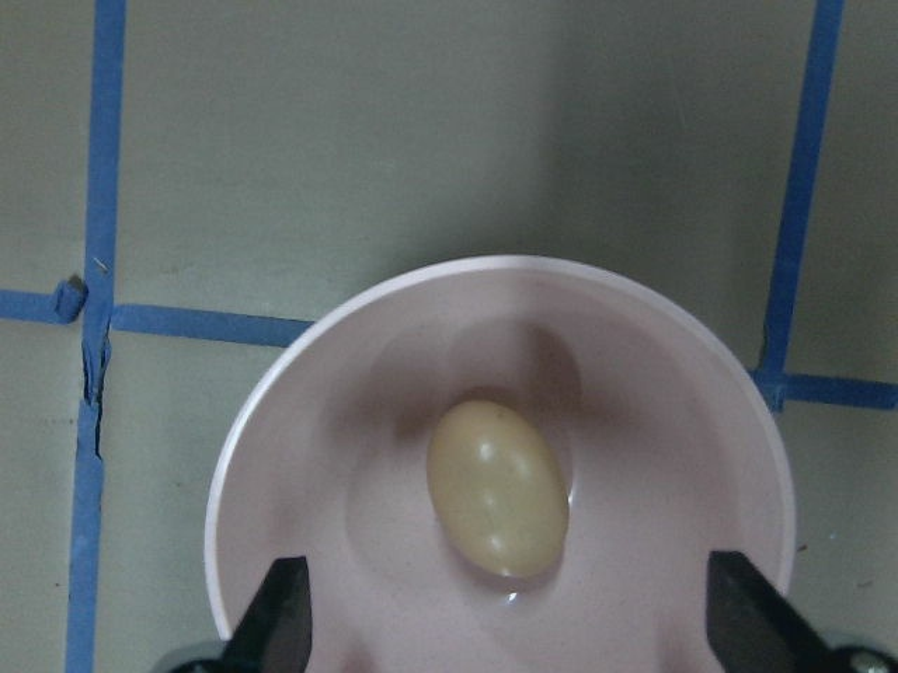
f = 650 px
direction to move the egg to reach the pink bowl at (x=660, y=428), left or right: right
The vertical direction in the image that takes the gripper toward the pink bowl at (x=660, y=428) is up.
